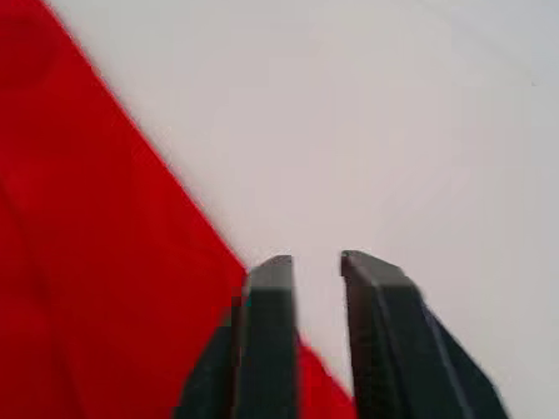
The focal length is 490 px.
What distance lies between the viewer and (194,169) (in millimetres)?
186

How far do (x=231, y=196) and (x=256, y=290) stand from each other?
108 mm

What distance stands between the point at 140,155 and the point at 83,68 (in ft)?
0.185

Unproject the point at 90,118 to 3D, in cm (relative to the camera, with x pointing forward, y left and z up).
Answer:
(19.8, 7.5, 3.6)

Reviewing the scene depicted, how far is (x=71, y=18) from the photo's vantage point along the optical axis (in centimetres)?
22.8

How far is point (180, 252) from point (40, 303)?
0.045m

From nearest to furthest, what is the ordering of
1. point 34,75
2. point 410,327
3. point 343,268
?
point 410,327 < point 343,268 < point 34,75

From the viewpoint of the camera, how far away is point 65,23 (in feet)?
0.741

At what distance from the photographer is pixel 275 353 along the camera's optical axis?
0.065 m

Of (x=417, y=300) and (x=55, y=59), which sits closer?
(x=417, y=300)

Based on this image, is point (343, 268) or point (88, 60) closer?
point (343, 268)

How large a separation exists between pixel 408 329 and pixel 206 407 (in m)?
0.029

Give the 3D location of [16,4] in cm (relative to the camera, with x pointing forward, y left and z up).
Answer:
(22.9, 12.1, 9.4)

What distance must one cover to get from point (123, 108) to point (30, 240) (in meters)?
0.067

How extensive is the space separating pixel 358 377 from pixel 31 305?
0.371ft

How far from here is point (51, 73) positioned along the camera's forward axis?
0.210 metres

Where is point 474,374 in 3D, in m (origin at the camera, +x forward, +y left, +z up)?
(0.065, -0.026, -0.022)

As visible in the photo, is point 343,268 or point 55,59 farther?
point 55,59

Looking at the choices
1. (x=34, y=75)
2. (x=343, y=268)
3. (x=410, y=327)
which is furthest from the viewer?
(x=34, y=75)

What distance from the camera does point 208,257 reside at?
0.540ft

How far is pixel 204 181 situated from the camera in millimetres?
183

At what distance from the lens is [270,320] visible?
0.230ft

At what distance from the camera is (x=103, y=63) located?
21.4 centimetres
